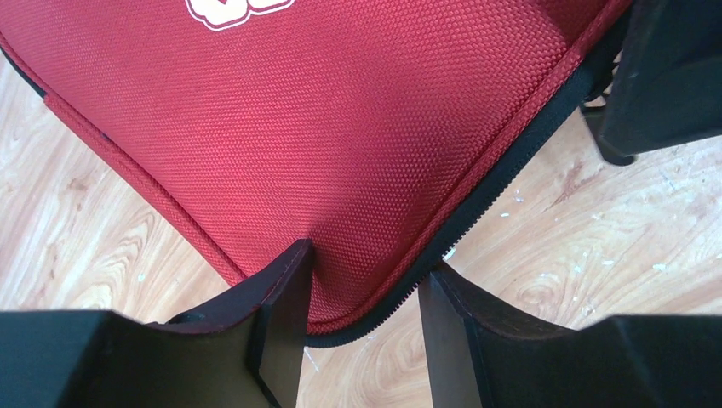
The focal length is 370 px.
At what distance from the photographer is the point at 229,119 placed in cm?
14.4

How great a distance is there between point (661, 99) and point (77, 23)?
0.221m

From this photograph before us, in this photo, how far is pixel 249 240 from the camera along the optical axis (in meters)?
0.152

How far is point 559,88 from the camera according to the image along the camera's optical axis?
0.327ft

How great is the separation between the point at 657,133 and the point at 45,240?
491mm

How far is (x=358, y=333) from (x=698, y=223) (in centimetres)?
16.2

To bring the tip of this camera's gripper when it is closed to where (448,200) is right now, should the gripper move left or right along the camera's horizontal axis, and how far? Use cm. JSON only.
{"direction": "right", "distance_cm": 2.6}

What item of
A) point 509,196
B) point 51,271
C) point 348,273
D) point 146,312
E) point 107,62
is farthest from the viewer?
point 51,271

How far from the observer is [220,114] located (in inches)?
5.71

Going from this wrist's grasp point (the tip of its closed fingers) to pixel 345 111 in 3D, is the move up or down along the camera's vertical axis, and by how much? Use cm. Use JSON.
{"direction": "up", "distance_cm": 5.2}

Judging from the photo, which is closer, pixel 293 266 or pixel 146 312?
pixel 293 266

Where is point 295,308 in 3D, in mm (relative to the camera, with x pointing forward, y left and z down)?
(109, 22, 30)

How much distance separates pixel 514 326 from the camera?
70mm

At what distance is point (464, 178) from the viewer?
0.113 metres

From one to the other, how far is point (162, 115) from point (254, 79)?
5.0 cm

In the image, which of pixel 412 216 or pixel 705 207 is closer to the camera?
pixel 412 216

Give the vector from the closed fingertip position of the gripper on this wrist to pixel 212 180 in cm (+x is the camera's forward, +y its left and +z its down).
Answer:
(0.4, 6.4, -3.0)

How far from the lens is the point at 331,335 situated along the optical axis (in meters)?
0.140

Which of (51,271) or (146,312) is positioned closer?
(146,312)

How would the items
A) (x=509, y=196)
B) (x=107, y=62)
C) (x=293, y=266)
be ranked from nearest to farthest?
(x=293, y=266) < (x=107, y=62) < (x=509, y=196)

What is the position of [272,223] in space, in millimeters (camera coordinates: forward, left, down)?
(146, 38, 6)

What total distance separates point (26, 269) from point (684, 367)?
1.764 ft

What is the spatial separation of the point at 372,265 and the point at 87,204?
0.331m

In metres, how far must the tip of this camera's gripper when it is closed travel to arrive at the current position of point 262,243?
0.042

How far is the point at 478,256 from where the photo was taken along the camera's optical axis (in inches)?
8.14

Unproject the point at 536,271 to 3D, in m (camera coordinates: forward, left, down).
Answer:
(0.196, -0.091, 0.034)

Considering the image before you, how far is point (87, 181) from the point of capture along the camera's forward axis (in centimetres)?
32.8
